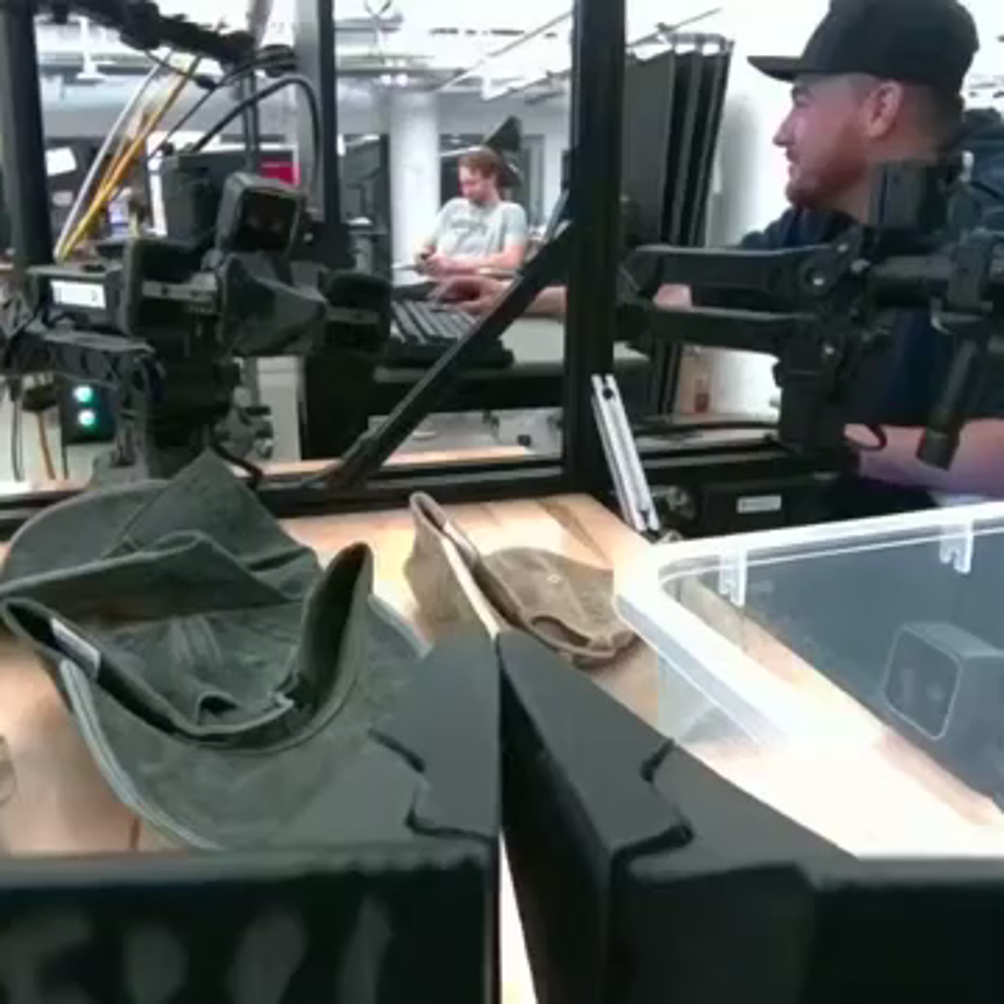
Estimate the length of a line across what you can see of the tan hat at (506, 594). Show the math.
Actual size ≈ 14.7 cm
Edges: (412, 555), (628, 646)
Apparent size = √((628 - 412)² + (646 - 555)²) = 234 px
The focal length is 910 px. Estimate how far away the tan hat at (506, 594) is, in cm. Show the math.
Distance from the camera = focal length · actual size / apparent size = 910 · 14.7 / 234 = 57.2 cm
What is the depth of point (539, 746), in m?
0.080
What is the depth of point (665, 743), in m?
0.076
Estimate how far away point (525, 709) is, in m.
0.083
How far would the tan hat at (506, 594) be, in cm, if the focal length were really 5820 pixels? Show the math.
Distance from the camera = focal length · actual size / apparent size = 5820 · 14.7 / 234 = 365.6 cm
